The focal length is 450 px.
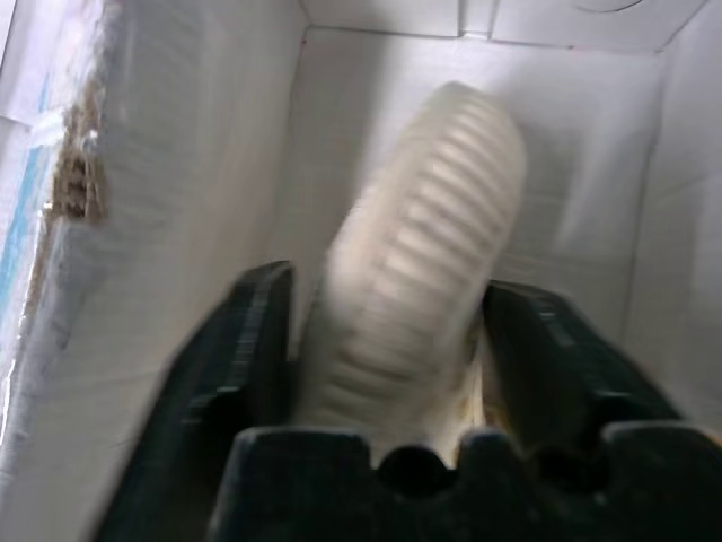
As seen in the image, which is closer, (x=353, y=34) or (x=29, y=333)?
(x=29, y=333)

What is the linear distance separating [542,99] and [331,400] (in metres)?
0.11

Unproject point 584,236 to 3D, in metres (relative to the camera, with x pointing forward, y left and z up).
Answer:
(0.132, -0.069, 0.010)

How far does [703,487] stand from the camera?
0.177 feet

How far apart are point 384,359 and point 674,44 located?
5.05 inches

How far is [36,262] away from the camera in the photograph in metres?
0.07

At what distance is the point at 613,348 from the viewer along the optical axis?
0.225 feet

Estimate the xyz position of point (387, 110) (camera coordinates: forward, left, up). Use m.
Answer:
(0.148, -0.011, 0.054)

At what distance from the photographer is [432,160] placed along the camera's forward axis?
0.08 m

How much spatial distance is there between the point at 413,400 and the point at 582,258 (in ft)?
0.27

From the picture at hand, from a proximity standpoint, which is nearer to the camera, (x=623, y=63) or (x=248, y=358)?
(x=248, y=358)

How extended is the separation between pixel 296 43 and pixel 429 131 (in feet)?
0.31

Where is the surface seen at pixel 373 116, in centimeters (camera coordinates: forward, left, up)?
(14.9, -0.6, 5.1)

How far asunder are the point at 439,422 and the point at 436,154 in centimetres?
5.1

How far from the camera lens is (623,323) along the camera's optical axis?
0.430 ft

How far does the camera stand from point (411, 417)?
8.2 centimetres

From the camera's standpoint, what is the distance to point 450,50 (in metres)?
0.15

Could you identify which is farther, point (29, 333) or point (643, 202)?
point (643, 202)

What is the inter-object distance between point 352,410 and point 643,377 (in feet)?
0.15

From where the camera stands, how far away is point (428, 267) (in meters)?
0.08

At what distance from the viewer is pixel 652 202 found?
0.13m
